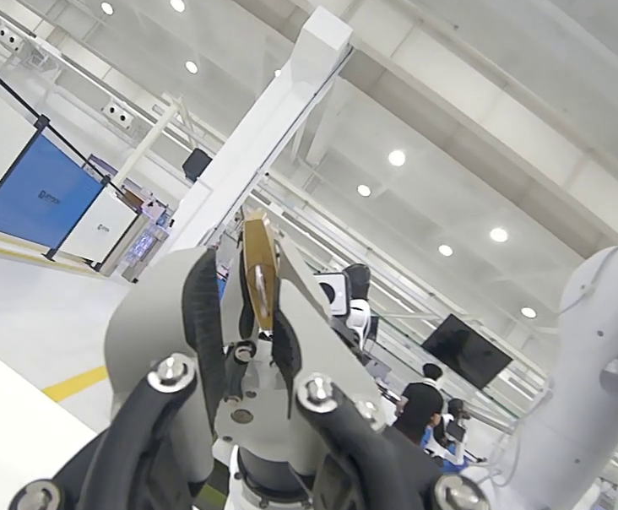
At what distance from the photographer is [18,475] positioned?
0.379 meters

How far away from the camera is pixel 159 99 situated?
5782mm

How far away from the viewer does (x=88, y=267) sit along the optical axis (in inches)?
184.09

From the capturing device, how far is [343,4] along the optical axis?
3.716 m

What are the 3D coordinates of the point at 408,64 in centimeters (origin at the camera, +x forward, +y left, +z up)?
(369.4, -84.9, 163.5)

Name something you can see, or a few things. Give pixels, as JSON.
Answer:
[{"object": "key", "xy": [261, 267]}]

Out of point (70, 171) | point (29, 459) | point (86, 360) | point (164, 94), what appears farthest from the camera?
point (164, 94)

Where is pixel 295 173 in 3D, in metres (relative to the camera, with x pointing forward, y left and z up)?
(5.889, 0.207, 1.152)

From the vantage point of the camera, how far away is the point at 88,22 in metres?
5.517

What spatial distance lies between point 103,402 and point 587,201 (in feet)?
13.930

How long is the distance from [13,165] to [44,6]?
149.97 inches

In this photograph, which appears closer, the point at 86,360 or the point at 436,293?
the point at 86,360

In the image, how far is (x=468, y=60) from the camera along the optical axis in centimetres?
374.2

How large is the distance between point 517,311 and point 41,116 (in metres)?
6.168

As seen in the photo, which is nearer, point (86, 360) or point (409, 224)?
point (86, 360)

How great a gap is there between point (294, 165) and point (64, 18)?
3.799 m

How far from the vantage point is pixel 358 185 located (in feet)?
18.974

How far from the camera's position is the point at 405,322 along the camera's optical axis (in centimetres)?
586.8
